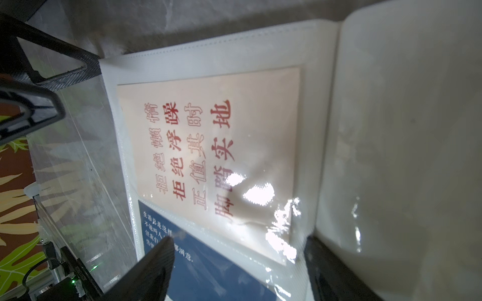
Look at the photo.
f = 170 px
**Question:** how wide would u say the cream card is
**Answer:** 89 millimetres

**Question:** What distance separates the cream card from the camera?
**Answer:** 91 millimetres

